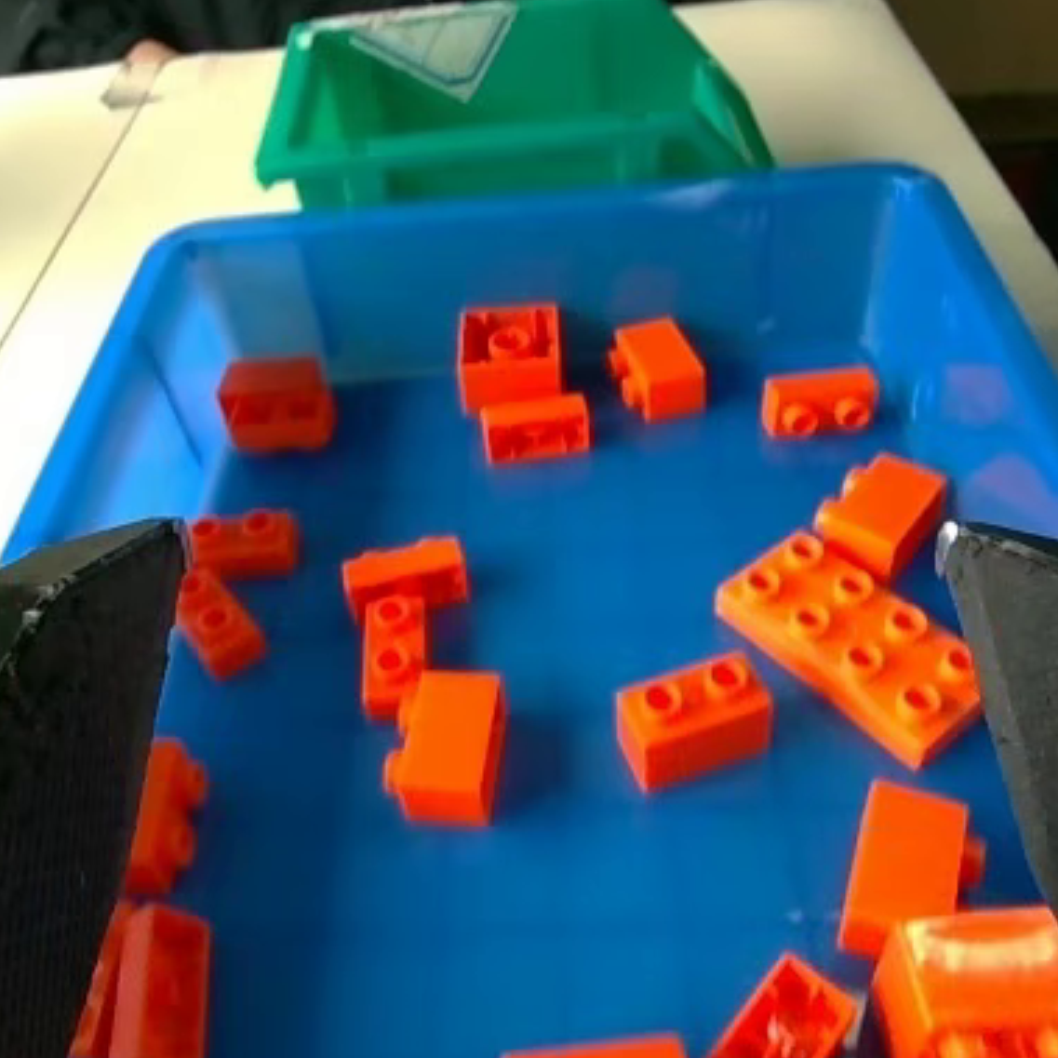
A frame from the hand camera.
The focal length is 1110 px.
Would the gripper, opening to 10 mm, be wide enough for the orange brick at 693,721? no
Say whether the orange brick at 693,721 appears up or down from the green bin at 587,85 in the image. down
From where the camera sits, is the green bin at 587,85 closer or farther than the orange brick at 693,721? farther
